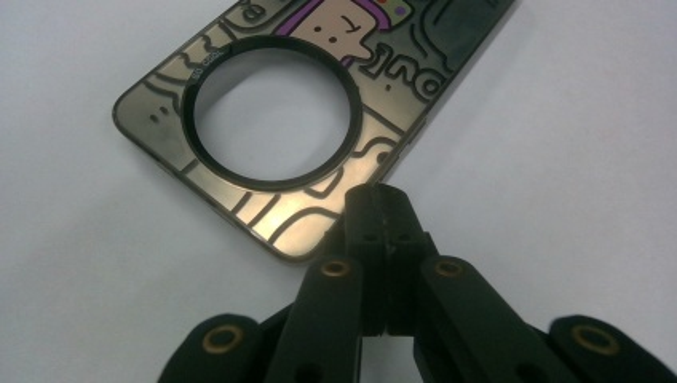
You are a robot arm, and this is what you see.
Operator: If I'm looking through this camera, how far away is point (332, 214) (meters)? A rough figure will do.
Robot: Approx. 0.09 meters.
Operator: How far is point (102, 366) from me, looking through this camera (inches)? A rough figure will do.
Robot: Approx. 4 inches.
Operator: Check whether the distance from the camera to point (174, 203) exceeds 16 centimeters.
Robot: No.
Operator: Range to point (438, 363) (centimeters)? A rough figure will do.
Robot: Approx. 6 centimeters.
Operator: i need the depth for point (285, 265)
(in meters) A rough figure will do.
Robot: Approx. 0.10 meters.
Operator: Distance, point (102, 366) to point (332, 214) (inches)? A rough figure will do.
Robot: Approx. 3 inches.
